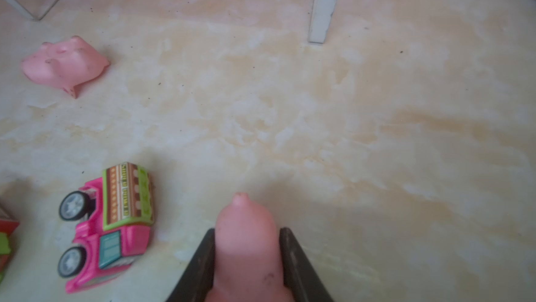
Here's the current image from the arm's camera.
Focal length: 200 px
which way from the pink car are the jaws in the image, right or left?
right

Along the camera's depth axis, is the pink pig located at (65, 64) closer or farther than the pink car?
farther

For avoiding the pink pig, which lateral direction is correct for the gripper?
right

